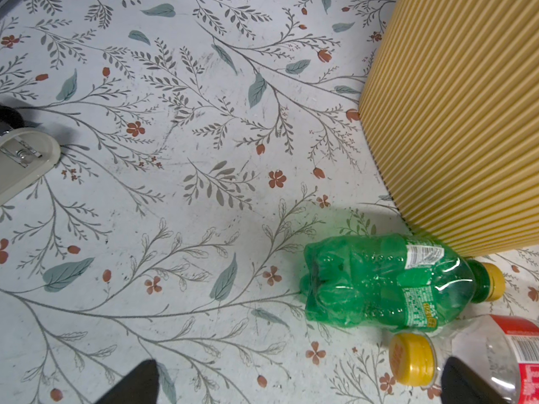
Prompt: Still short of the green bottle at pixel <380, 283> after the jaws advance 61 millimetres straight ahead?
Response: yep

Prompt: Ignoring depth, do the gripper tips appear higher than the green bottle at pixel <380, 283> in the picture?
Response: nope

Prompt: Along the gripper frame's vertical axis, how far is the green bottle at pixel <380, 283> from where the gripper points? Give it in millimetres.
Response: 42 millimetres down

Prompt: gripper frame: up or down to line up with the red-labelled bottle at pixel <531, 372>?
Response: down

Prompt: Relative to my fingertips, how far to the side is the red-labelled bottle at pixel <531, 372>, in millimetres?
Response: 141 millimetres to the right

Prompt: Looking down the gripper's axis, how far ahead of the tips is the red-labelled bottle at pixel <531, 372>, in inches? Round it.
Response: 2 inches

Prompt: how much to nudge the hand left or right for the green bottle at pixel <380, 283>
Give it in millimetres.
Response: 58 millimetres to the right

